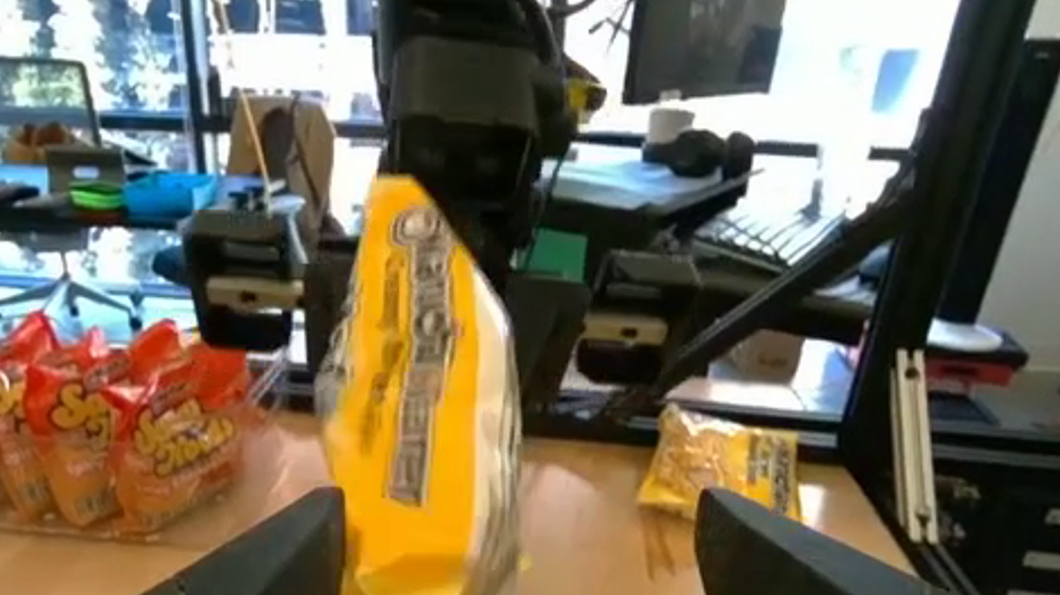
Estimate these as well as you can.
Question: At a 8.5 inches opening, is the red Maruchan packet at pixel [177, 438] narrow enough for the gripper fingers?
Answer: Yes.

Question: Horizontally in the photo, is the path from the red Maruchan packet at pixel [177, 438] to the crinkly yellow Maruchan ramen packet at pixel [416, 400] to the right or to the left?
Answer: right

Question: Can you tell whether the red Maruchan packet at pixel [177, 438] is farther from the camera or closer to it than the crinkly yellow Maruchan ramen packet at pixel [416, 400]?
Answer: farther

